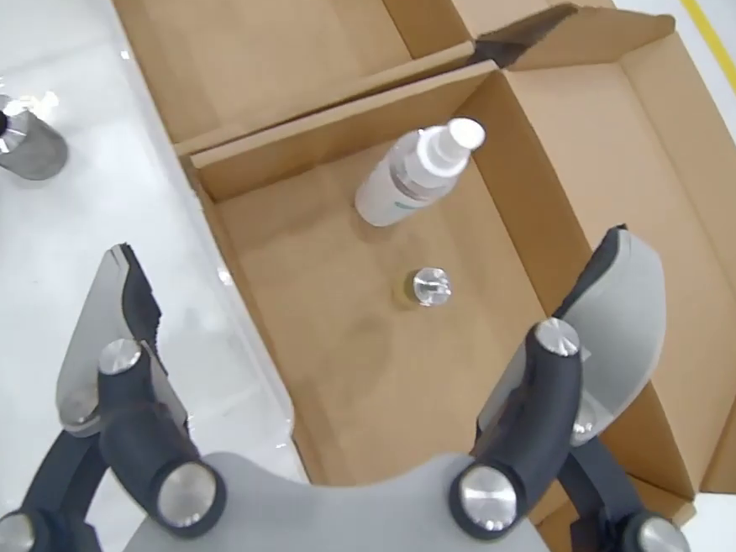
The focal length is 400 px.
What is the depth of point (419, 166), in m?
0.194
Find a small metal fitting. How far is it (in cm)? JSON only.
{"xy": [428, 288], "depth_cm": 25.2}
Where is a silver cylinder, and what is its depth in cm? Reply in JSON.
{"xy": [13, 137], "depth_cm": 22.0}
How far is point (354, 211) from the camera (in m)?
0.298
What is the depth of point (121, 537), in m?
0.233
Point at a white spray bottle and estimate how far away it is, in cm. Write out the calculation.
Pixel: (412, 175)
Endpoints: (391, 148), (448, 193)
Size in the image = √((448 − 391)² + (193 − 148)²) = 73 px
Physical size ≈ 3.9 cm
Distance from the camera = focal length × physical size / size in the image = 400 × 3.9 / 73 = 21.4 cm
